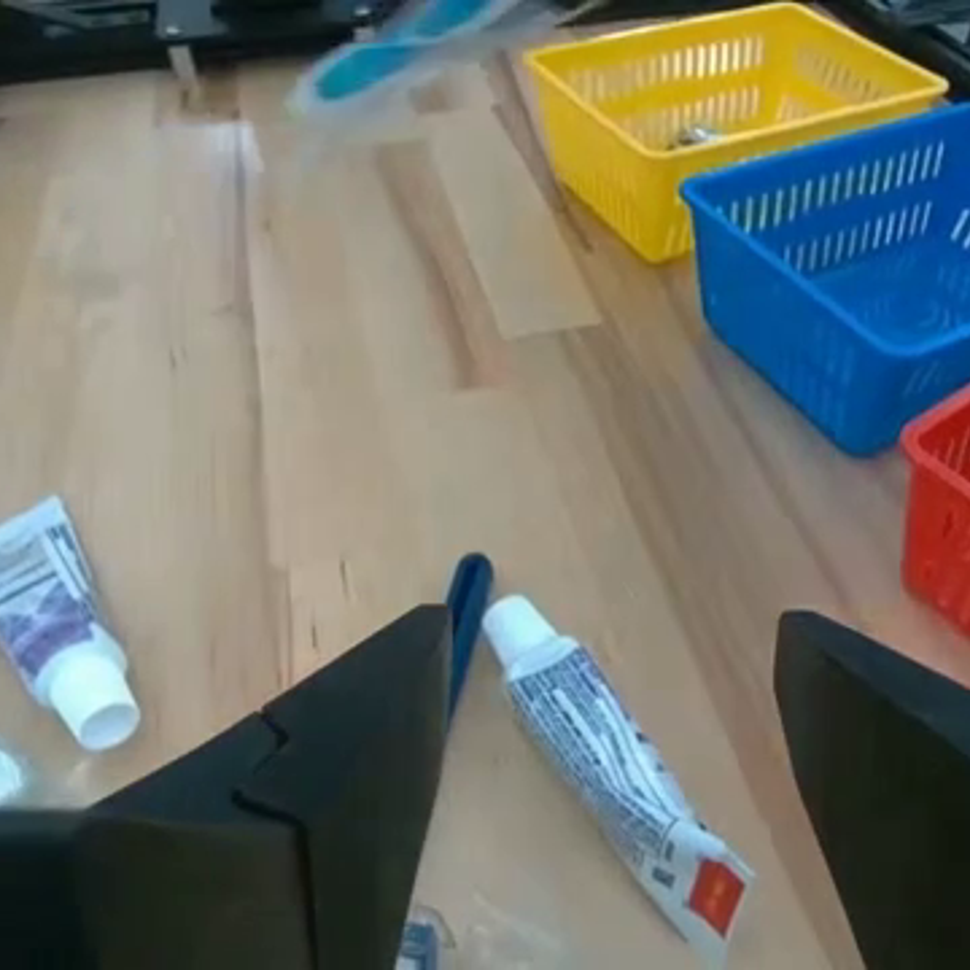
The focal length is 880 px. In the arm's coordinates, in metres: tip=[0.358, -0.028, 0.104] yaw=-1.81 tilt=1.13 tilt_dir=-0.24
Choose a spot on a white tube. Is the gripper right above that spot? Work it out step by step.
White tube: at (596, 761)
Going straight down, the gripper lands at: (601, 943)
Gap right in the image ≈ -0.001 m
Gap up in the image ≈ 0.032 m
Image right, in the arm's axes = (cos(yaw), sin(yaw)) = (cos(-1.81), sin(-1.81)) = (-0.237, -0.972)
Image up, in the arm's axes = (-sin(yaw), cos(yaw)) = (0.972, -0.237)
Move = gap right · image right + gap up · image up = -0.001 · (-0.237, -0.972) + 0.032 · (0.972, -0.237) = (0.031, -0.007) m
Goal = tip + move = (0.358, -0.028) + (0.031, -0.007) = (0.389, -0.035) m
Length of the move = √(0.031² + (-0.007)²) = 0.032 m
Lined up (within 0.02 m)? 0.032 ≥ 0.02, so no
